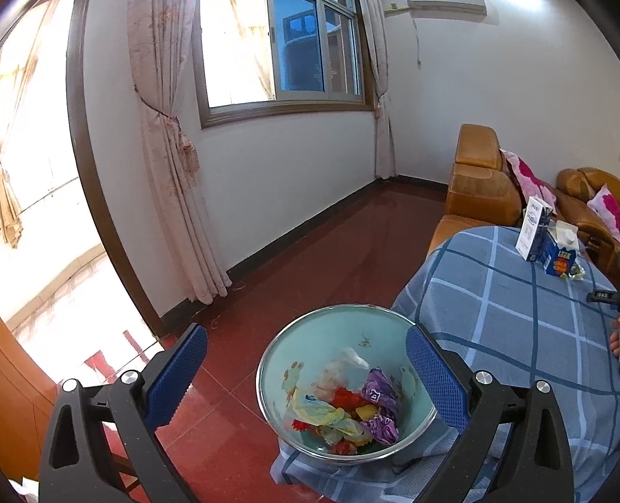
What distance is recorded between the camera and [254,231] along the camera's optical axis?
1.414 meters

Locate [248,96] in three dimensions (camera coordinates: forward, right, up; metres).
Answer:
(1.159, -0.336, 0.863)

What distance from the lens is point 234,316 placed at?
3.863 feet

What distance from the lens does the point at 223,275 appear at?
112.6 centimetres

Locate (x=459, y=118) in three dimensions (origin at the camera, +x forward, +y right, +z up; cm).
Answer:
(194.6, 153.6, 137.6)

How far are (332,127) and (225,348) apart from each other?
1.650 meters

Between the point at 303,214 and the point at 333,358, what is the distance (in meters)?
1.428

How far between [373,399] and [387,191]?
8.268 feet

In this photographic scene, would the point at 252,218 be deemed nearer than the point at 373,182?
Yes

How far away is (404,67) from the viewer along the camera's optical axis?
1.970 meters

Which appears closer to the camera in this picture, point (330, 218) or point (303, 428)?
point (303, 428)

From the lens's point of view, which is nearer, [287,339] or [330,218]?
[287,339]

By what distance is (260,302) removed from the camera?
126.0cm

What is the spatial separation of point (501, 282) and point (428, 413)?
0.935 ft

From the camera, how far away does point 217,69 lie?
0.938 metres

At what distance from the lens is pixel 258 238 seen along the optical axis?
1.457 meters

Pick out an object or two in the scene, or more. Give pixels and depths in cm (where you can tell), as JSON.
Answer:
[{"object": "worktop", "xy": [519, 314]}, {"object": "steel bowl", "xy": [346, 385], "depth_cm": 39.9}]

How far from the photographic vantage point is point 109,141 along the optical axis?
2.037ft
